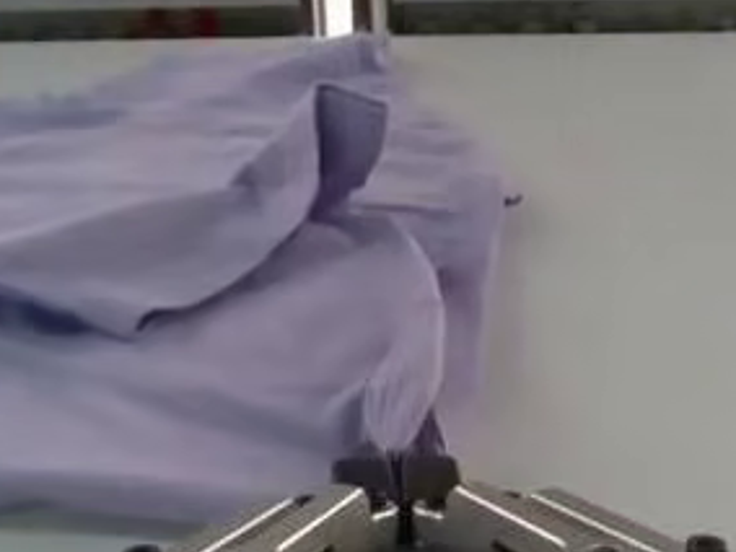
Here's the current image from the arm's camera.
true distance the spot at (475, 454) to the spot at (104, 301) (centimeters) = 13.8
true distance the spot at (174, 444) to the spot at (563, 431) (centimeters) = 11.9
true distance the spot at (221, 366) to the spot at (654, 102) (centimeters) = 30.2
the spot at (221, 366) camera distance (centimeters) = 28.1
